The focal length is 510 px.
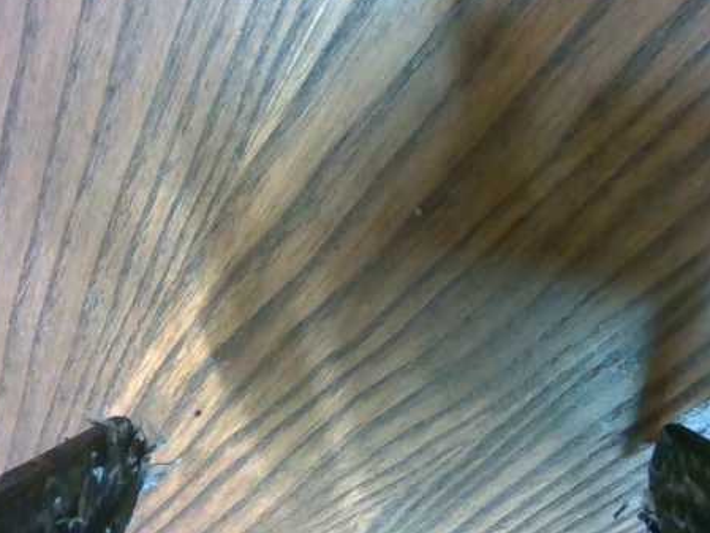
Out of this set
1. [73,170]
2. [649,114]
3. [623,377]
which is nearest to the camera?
[649,114]

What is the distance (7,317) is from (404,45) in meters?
0.13

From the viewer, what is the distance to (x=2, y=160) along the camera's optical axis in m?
0.12

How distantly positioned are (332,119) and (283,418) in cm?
7.4

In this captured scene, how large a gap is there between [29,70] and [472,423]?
11.2 cm

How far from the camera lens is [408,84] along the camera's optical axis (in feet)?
0.26

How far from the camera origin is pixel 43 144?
111mm

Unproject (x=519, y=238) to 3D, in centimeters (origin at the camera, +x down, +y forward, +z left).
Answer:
(-0.5, 8.6, -2.8)

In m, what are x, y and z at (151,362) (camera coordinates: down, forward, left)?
(0.024, 0.133, 0.050)

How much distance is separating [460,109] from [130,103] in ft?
0.20

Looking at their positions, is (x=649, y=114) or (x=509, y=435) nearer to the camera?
(x=649, y=114)

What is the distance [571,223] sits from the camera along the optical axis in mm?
82

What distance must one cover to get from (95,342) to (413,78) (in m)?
0.10

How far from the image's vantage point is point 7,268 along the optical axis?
0.13m

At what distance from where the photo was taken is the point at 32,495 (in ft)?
0.23

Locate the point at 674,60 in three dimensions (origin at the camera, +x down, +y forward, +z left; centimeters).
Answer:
(-2.9, 6.6, -4.4)

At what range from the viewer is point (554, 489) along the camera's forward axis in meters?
0.11

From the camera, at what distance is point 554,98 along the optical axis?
7.4cm

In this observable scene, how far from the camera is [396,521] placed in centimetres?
13.1

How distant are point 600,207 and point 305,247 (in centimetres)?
5.4

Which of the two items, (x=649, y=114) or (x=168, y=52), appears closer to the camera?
(x=649, y=114)

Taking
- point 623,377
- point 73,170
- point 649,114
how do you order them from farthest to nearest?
1. point 73,170
2. point 623,377
3. point 649,114

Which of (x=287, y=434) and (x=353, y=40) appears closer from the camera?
(x=353, y=40)
